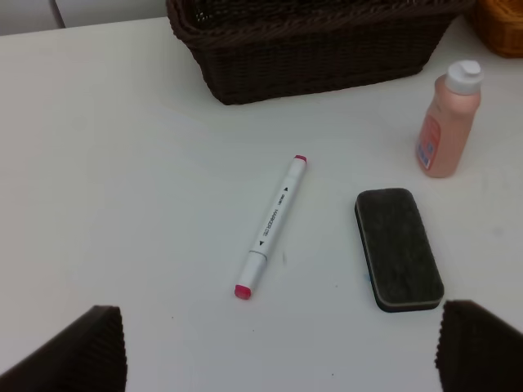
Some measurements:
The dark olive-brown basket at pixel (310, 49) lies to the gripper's right.
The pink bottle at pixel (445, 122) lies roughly 35.6 centimeters from the fingertips.
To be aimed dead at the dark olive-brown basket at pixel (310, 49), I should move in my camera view up.
